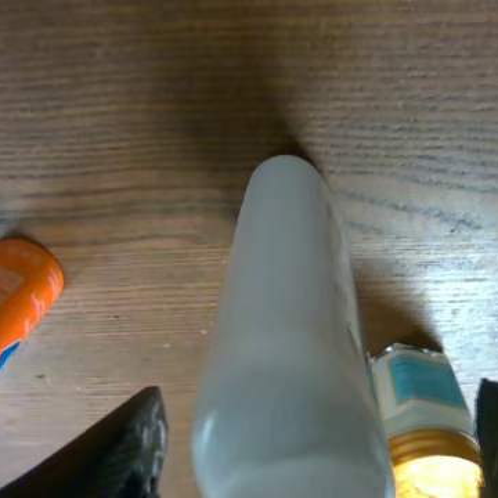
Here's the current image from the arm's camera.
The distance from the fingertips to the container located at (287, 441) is 3cm.
